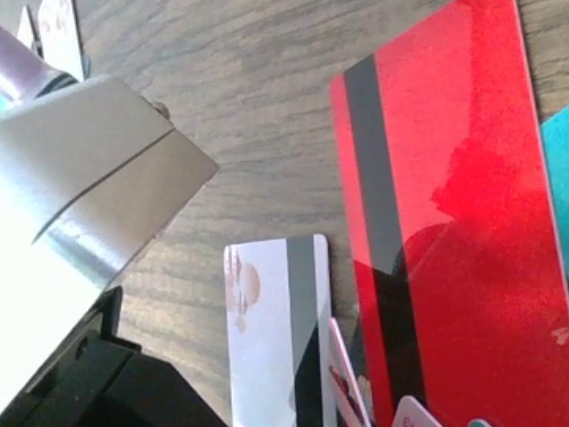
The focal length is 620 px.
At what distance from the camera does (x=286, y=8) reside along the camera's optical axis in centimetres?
17.2

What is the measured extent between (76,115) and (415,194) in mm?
70

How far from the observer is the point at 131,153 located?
8.8 centimetres

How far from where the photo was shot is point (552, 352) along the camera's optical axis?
10.0cm

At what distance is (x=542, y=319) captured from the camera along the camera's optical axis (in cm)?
10.2

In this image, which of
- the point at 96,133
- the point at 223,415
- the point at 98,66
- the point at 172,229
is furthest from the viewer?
the point at 98,66

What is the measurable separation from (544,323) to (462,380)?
0.022m

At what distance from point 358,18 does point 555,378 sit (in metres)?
0.093

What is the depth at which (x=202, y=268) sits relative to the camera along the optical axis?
21.2 cm

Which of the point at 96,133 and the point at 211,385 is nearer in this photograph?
the point at 96,133

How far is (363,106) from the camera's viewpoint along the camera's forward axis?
14.3 centimetres

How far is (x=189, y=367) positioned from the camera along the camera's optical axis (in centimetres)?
21.9

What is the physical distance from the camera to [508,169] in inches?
4.30

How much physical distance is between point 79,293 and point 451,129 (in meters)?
0.077

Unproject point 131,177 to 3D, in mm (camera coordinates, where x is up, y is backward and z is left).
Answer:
(5, -85, 20)

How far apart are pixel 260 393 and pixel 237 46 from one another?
4.11 inches

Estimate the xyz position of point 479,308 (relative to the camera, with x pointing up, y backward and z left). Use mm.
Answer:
(-18, -113, -37)

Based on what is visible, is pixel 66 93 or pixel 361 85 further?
pixel 361 85

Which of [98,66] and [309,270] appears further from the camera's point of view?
[98,66]

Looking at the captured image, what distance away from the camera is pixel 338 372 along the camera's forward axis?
0.149 metres

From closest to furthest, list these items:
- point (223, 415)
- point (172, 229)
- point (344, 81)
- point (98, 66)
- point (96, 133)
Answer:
point (96, 133) → point (344, 81) → point (223, 415) → point (172, 229) → point (98, 66)

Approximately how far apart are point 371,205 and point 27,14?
33.8cm

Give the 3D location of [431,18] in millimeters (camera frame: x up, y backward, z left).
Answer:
(40, -126, -30)
